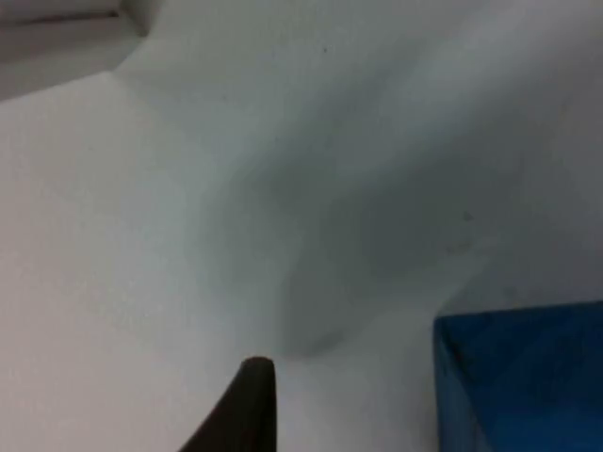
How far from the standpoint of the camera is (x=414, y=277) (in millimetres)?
137

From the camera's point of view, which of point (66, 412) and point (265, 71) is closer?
point (265, 71)

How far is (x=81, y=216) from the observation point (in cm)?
13.4

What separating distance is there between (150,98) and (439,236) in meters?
0.072

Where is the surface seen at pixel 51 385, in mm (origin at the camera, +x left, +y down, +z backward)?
(63, 36, -147)

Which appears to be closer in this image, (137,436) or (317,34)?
(317,34)

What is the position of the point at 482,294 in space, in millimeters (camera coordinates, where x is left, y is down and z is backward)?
(-44, 12, -138)

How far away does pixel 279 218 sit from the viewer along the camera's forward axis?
13.3 cm

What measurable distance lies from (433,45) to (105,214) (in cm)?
8.2

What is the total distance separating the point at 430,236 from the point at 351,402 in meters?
0.047

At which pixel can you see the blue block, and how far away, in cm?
(520,377), 11.6 cm

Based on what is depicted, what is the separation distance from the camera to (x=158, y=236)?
0.135m

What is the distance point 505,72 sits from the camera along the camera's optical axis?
0.405ft

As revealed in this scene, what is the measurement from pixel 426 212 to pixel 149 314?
7.1cm

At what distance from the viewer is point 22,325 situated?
0.142 meters

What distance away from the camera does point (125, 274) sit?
0.452 feet

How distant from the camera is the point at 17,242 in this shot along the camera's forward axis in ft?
0.446
